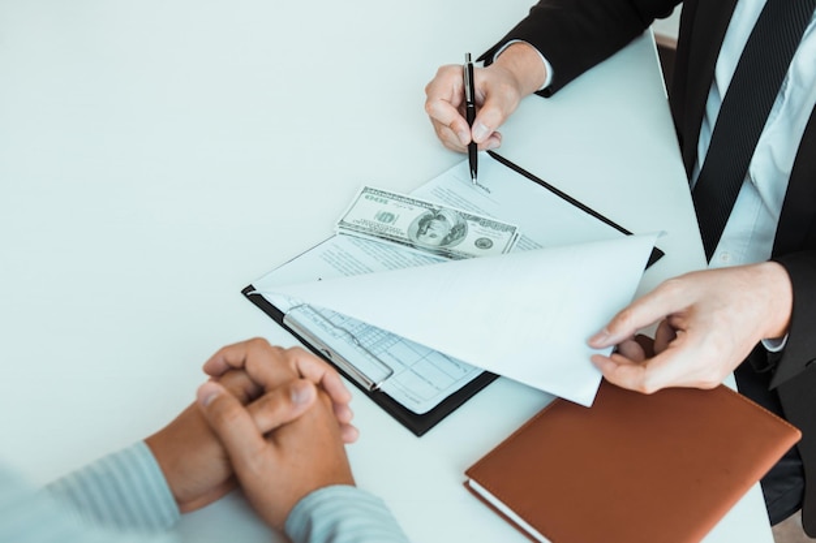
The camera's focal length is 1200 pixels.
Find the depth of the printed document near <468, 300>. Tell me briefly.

37.2in.

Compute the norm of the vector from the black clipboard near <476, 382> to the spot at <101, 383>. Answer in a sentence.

I'd say 11.5in.

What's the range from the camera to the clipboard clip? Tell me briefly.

37.6in or so.

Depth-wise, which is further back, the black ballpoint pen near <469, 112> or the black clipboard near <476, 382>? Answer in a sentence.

It's the black ballpoint pen.

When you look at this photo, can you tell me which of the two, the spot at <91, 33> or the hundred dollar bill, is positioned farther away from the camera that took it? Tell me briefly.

Probably the spot at <91, 33>.

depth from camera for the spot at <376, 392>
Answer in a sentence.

The camera is 36.5in from the spot at <376, 392>.

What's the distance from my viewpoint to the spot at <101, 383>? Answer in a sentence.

The camera is 36.5in from the spot at <101, 383>.

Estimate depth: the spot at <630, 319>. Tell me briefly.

35.9in, roughly.

